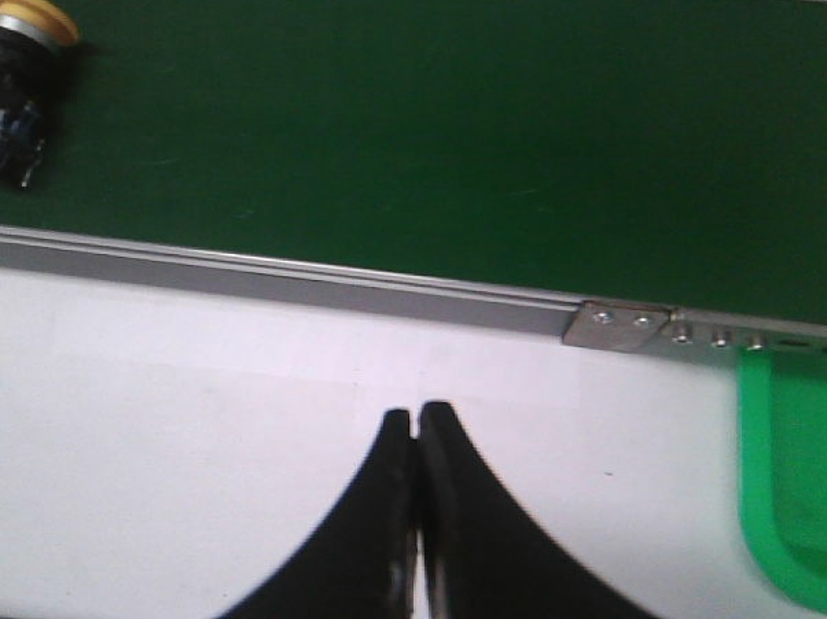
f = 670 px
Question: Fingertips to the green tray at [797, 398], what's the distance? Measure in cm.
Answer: 26.7

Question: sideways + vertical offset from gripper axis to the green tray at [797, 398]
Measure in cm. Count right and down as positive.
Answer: (17.4, 9.4)

